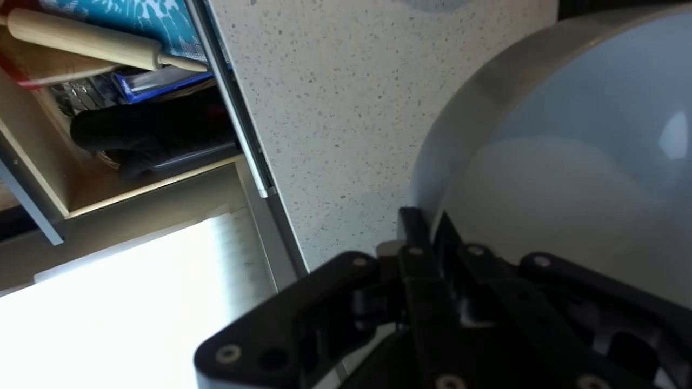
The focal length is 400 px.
depth of the gray bowl @ (573,173)
1) 66.6 centimetres
2) 21.8 centimetres
3) 38.1 centimetres
2
Which is nearer in depth, the open drawer @ (32,134) or the surface at (658,227)?
1) the surface at (658,227)
2) the open drawer @ (32,134)
1
For this image, determine the depth of the surface at (477,228).
1) 21.9 centimetres
2) 40.3 centimetres
3) 6.5 centimetres
4) 11.9 centimetres
1
What distance separates the gray bowl @ (573,173) from the open drawer @ (32,134)?
1) 97.1 centimetres
2) 200.6 centimetres
3) 22.7 centimetres
4) 47.0 centimetres
1
what is distance of the surface at (73,360) to the camera
1) 153.2 centimetres
2) 300.7 centimetres
3) 78.1 centimetres
3
Which has the lower depth value, the surface at (330,138) or the surface at (534,263)?
1) the surface at (534,263)
2) the surface at (330,138)
1
What's the range from the camera to the surface at (664,155)?
1) 4.6 centimetres
2) 9.8 centimetres
3) 20.9 centimetres
3
